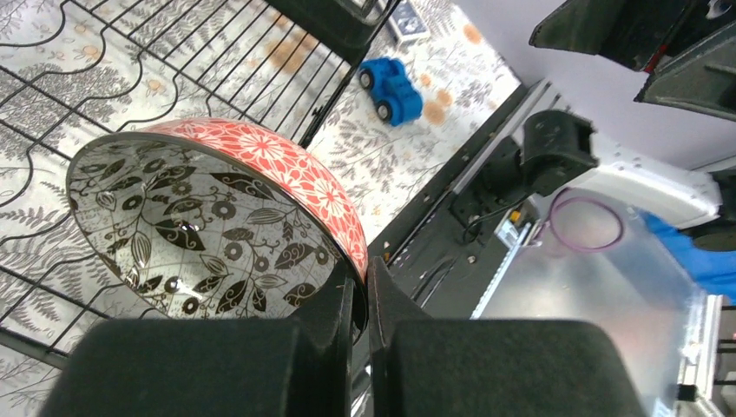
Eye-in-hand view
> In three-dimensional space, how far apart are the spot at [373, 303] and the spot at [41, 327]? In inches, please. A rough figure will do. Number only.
12
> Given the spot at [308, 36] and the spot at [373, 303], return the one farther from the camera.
spot at [308, 36]
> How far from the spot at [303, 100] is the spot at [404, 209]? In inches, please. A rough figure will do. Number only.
7
